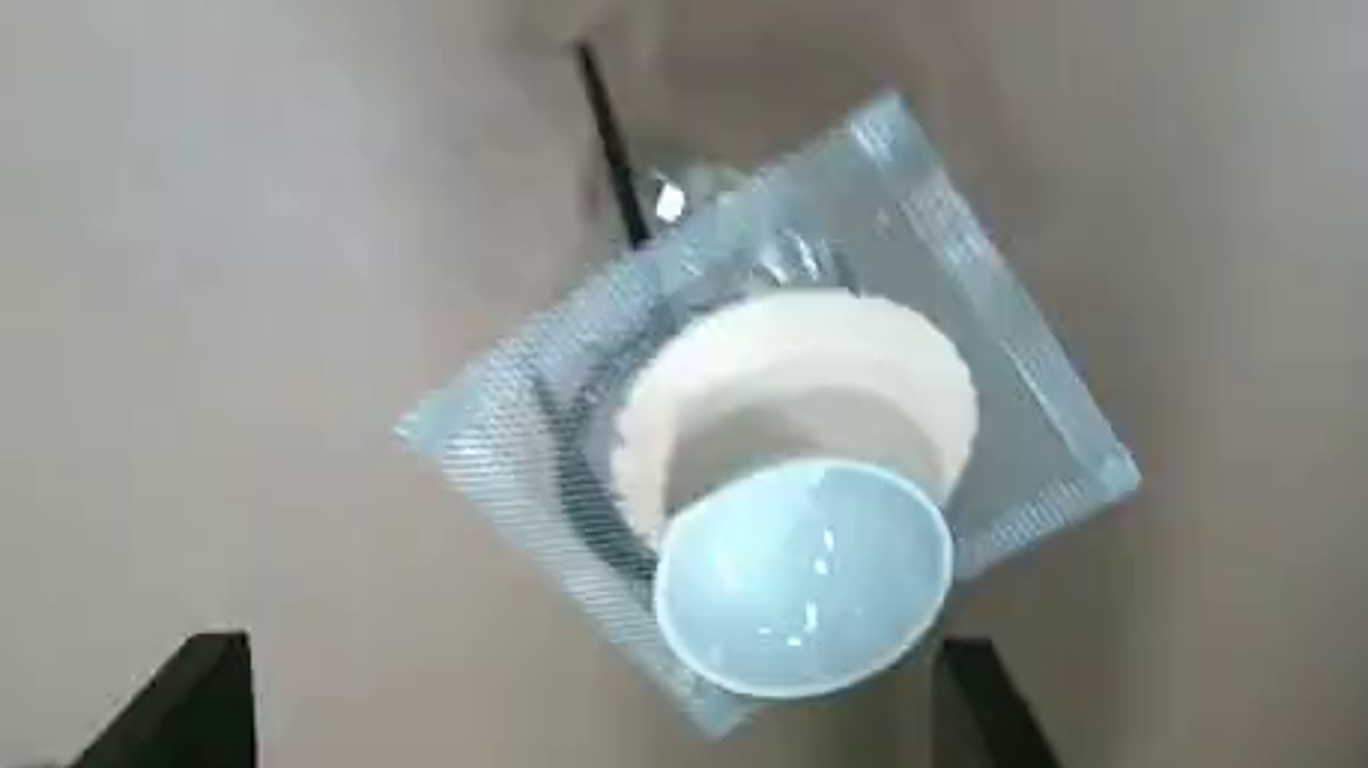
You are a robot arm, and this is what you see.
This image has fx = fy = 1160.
estimated width of the white crucible: 6.6 cm
